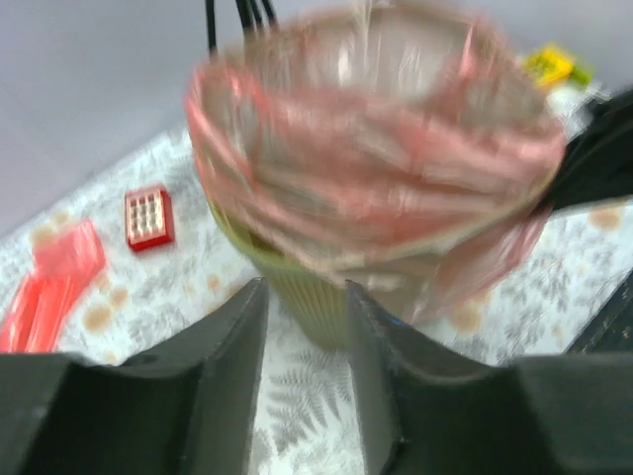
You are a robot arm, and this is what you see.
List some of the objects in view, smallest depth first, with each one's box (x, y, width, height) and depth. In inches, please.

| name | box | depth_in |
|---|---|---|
| pink plastic bag | [186, 2, 380, 320] | 10.7 |
| green trash bin | [210, 205, 137, 144] | 12.0 |
| red box | [125, 185, 50, 67] | 23.2 |
| red plastic package | [0, 221, 105, 131] | 23.3 |
| yellow object | [524, 45, 52, 42] | 26.0 |

